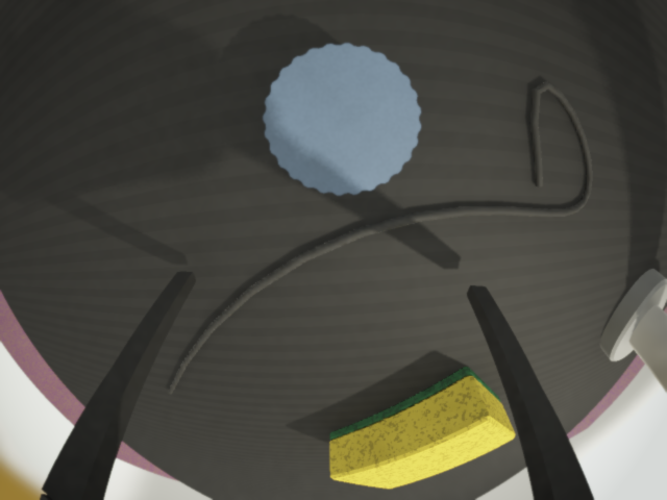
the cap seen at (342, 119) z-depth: 5.8 centimeters
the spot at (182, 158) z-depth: 8.2 centimeters
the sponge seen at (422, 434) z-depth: 12.2 centimeters
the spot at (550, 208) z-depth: 9.2 centimeters
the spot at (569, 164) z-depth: 8.2 centimeters
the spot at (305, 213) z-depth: 9.3 centimeters
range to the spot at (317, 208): 9.3 centimeters
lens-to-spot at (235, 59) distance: 6.8 centimeters
